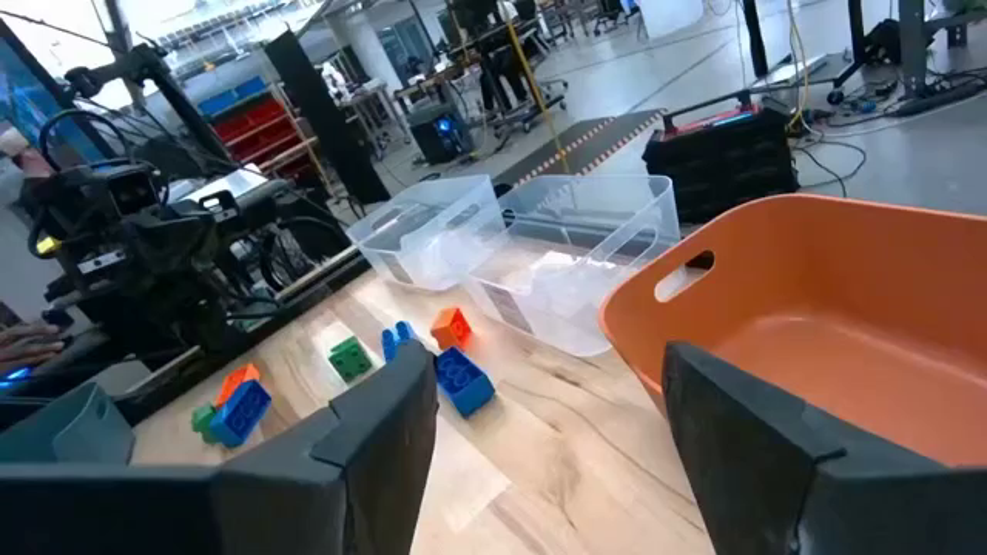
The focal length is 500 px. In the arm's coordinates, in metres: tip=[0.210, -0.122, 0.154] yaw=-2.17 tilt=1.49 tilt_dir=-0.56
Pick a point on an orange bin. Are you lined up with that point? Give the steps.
Orange bin: at (835, 309)
Where the gripper would land if lowered straight down: below the picture
Offset right in the picture: about 0.139 m
Offset up in the picture: about 0.169 m
Picture right, in the arm's axes = (cos(yaw), sin(yaw)) = (cos(-2.17), sin(-2.17)) = (-0.564, -0.826)
Picture up, in the arm's axes = (-sin(yaw), cos(yaw)) = (0.826, -0.564)
Move = offset right * picture right + offset up * picture up = 0.139 * (-0.564, -0.826) + 0.169 * (0.826, -0.564) = (0.061, -0.210) m
Goal = tip + move = (0.210, -0.122) + (0.061, -0.210) = (0.271, -0.332) m
Distance to move = sqrt(0.061^2 + (-0.210)^2) = 0.219 m
Lined up (within 0.02 m)? 0.219 >= 0.02, so no
